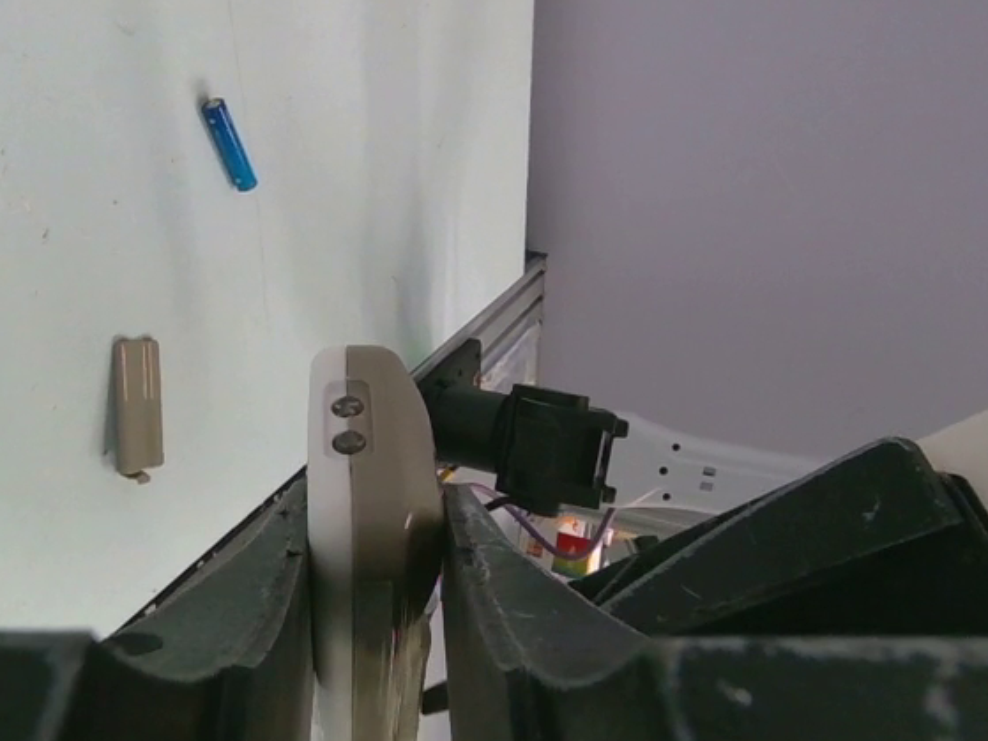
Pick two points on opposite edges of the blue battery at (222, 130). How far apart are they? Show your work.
Physical size ~ 4.2 cm
Edges: (209, 99), (247, 189)
Size in the image = sqrt((247 - 209)**2 + (189 - 99)**2) = 98 px
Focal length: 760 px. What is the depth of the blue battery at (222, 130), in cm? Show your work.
Depth = focal length * physical size / size in the image = 760 * 4.2 / 98 = 32.6 cm
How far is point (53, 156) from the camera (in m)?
0.270
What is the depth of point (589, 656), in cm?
7.1
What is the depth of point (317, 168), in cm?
42.0
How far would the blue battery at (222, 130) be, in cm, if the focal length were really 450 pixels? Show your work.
Depth = focal length * physical size / size in the image = 450 * 4.2 / 98 = 19.3 cm
